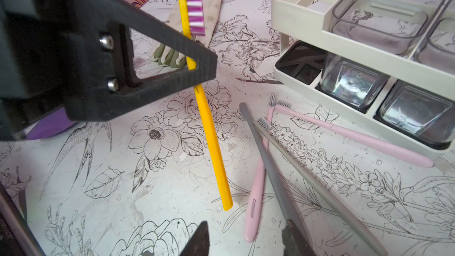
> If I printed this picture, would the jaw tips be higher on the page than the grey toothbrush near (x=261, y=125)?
No
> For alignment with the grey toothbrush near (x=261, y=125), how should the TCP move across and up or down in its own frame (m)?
Right by 0.021 meters, then down by 0.021 meters
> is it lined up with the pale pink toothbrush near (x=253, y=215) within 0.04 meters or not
No
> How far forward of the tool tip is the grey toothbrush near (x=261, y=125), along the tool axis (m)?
0.169 meters
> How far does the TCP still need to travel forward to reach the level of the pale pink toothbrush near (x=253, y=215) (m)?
0.074 meters
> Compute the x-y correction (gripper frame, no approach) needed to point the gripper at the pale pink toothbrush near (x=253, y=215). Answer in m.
Right by 0.007 meters, then down by 0.079 meters
